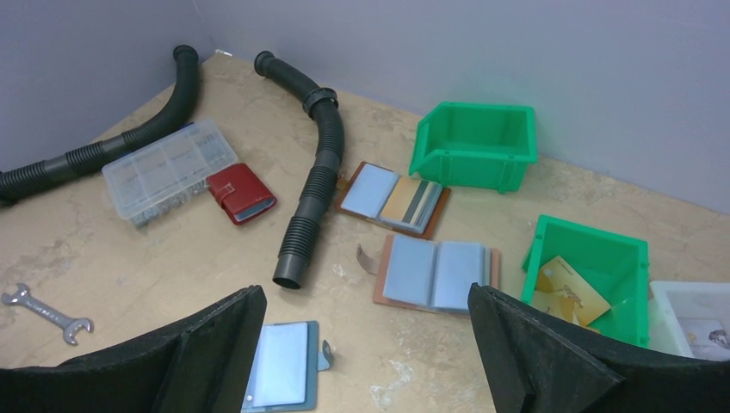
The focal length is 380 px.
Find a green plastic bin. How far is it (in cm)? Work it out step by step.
Pixel: (495, 135)
Endpoints: (416, 140), (537, 152)
Size in the image = √((537 − 416)² + (152 − 140)²) = 122 px
Actual size ≈ 19.0 cm
Distance from the camera = focal length × actual size / size in the image = 380 × 19.0 / 122 = 59.2 cm
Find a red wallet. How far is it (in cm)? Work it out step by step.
Pixel: (242, 194)
Endpoints: (221, 207), (258, 178)
Size in the image = √((258 − 221)² + (207 − 178)²) = 47 px
Actual size ≈ 7.4 cm
Distance from the camera = focal length × actual size / size in the image = 380 × 7.4 / 47 = 59.8 cm
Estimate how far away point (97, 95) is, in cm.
76.4
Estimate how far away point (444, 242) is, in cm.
52.1
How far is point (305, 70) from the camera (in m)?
0.810
